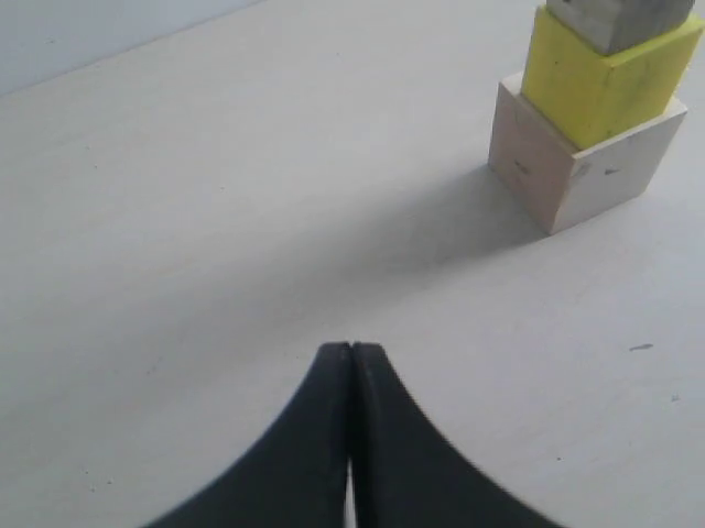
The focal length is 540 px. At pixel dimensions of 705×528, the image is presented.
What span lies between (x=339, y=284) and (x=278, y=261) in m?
0.051

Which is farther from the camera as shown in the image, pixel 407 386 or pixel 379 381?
pixel 407 386

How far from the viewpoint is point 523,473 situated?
0.982 ft

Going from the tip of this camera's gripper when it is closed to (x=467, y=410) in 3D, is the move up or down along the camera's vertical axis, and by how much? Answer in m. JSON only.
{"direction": "down", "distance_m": 0.069}

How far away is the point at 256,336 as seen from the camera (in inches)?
14.31

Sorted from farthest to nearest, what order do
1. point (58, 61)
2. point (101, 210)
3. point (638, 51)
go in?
point (58, 61)
point (101, 210)
point (638, 51)

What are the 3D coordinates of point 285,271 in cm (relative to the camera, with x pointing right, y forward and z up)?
(-4.6, 39.0, -2.3)

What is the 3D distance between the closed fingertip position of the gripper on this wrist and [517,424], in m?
0.229

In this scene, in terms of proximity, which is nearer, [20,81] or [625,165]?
[625,165]

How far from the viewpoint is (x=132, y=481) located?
1.052 feet

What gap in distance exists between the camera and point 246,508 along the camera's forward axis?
2.39 inches

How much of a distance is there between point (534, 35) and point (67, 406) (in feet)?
1.197

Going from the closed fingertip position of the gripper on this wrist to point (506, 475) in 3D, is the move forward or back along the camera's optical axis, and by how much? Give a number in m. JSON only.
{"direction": "forward", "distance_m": 0.180}

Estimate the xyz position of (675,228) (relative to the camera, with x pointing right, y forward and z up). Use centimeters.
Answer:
(22.1, 37.3, 0.8)

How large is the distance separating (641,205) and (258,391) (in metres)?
0.293

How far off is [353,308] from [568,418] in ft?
0.477

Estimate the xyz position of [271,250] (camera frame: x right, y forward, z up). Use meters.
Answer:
(-0.058, 0.401, -0.008)

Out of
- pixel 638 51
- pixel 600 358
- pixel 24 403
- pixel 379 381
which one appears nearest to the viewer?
pixel 379 381

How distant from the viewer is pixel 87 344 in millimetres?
375

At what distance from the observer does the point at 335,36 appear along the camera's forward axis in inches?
20.97

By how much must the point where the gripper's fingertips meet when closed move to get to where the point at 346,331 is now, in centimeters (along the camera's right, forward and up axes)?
(-0.4, 23.8, -2.9)

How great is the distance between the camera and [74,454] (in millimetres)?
333

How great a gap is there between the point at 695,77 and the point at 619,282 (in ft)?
0.699

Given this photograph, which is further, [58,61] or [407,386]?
[58,61]

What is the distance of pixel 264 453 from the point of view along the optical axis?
0.245ft

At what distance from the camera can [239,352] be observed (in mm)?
358

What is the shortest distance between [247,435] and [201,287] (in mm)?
113
